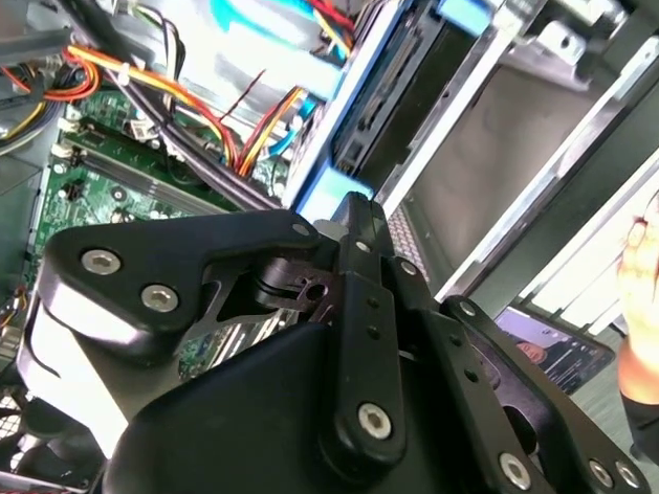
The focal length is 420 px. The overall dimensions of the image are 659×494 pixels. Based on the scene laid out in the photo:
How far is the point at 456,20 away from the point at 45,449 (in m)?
0.355

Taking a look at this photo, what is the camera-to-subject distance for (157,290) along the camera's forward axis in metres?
0.073

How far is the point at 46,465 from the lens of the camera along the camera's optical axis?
0.277 m

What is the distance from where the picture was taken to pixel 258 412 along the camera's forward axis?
0.065 m

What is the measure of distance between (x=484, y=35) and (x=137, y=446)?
0.513 feet

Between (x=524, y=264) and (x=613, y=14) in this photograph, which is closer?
(x=613, y=14)

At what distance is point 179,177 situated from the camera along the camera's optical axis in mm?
279

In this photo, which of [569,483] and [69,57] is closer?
[569,483]

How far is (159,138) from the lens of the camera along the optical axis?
28.2cm

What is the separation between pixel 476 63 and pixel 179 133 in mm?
161

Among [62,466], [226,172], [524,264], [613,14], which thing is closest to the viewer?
[613,14]

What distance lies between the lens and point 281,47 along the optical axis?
11.1 cm

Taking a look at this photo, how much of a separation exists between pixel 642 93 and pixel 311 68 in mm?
111

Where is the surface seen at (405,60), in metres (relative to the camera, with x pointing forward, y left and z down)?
(0.146, -0.027, -0.066)

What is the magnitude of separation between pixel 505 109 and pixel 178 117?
0.212 metres

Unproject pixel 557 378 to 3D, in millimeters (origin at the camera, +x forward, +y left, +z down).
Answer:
(439, -244, 140)

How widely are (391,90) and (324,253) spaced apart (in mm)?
73

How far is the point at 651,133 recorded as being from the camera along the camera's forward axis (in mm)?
140

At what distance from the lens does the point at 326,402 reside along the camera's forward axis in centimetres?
6.8

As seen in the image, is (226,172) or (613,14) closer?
(613,14)

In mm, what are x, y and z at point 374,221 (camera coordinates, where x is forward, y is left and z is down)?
(142, -15, -9)

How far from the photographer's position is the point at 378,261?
0.395 ft

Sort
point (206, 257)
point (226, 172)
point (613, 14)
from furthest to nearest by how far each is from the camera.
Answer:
point (226, 172) → point (613, 14) → point (206, 257)
